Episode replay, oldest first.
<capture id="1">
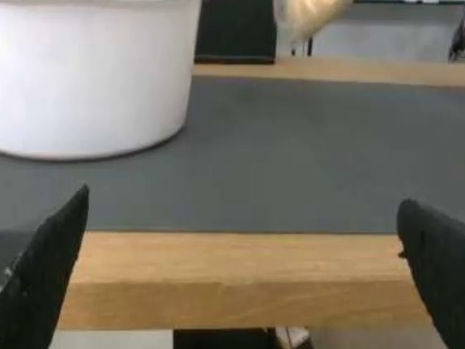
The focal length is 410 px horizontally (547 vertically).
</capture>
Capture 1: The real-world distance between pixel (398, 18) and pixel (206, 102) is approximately 306.3cm.
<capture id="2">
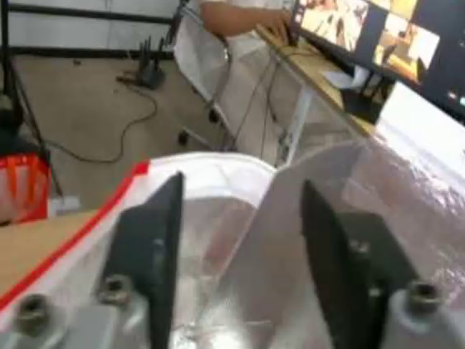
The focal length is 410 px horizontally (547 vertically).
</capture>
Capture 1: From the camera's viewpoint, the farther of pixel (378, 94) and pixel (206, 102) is pixel (378, 94).
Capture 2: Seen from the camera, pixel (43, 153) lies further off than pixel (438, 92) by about 47.8cm.
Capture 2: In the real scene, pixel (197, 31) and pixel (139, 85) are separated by 108.7cm, point to point.
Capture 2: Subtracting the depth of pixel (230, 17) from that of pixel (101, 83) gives 102.6cm.
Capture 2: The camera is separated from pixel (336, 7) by 123.8cm.
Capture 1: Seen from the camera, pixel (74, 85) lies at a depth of 28.0cm.
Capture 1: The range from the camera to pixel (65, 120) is 28.8cm.
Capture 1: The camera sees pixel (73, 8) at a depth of 26.0cm.
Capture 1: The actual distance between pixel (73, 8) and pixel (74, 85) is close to 4.0cm.
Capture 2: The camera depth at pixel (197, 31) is 190.4cm.
